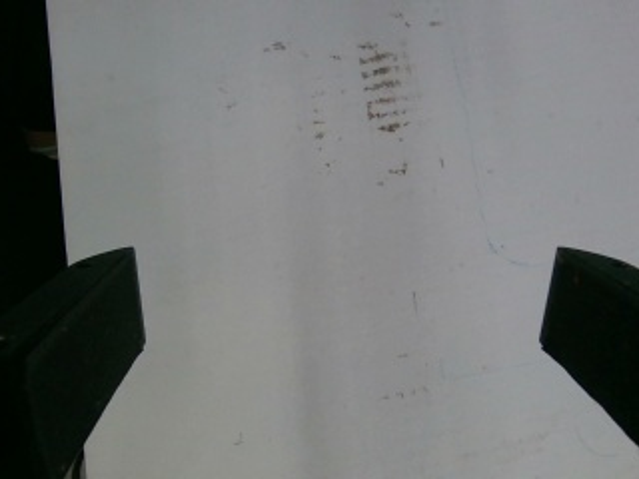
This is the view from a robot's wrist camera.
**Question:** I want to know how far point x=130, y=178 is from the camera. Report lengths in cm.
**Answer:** I'd estimate 30.1 cm.

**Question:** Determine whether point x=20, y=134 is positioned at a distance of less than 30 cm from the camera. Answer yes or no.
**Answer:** No

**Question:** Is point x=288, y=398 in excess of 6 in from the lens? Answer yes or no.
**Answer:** Yes

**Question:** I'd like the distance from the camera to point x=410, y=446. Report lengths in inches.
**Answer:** I'd estimate 12.3 in.

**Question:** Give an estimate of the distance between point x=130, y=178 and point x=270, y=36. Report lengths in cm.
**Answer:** Around 14.8 cm, point to point.

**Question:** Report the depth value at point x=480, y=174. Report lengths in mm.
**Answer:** Point x=480, y=174 sits about 338 mm away.

